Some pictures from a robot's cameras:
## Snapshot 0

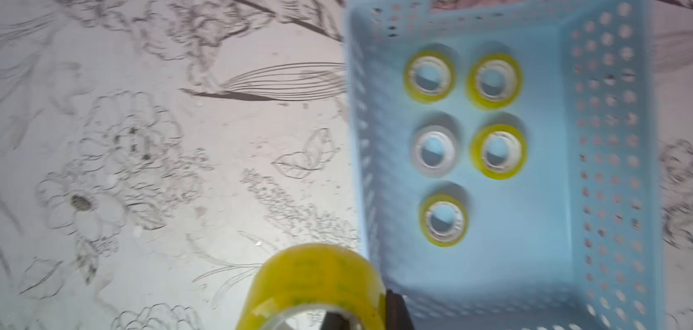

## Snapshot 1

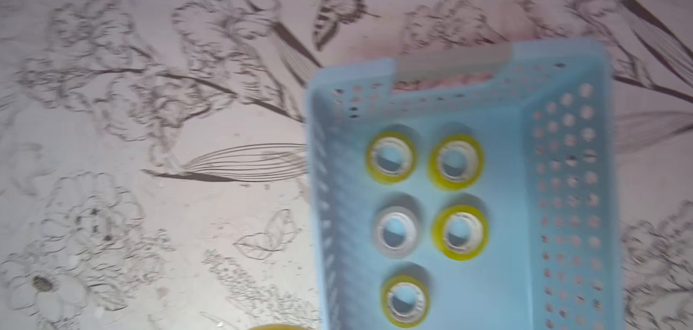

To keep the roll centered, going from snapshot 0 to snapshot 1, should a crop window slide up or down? down
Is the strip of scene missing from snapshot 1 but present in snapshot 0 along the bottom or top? bottom
